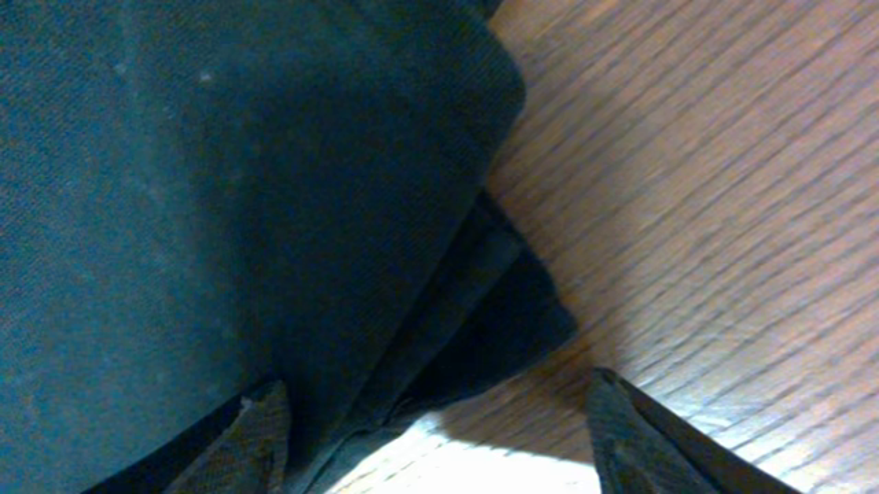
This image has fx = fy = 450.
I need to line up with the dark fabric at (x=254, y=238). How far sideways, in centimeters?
Left: 3.7 centimeters.
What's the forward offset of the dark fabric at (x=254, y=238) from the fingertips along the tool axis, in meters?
0.011 meters.
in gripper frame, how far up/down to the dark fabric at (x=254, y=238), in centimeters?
Up: 3.5 centimeters.
